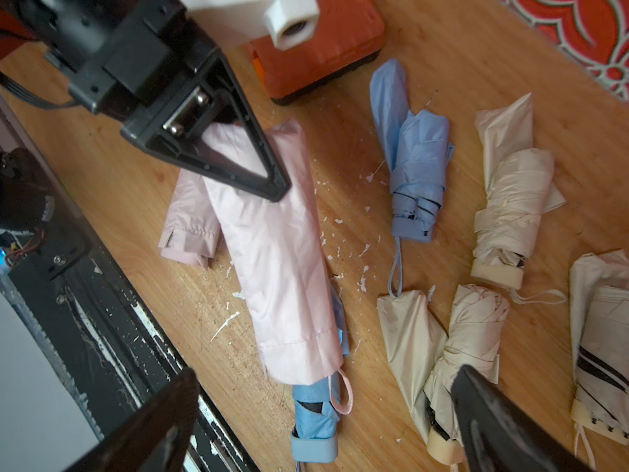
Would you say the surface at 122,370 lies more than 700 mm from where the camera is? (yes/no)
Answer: No
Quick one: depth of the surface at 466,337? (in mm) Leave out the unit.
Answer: 291
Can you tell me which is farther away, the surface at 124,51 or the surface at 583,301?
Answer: surface at 583,301
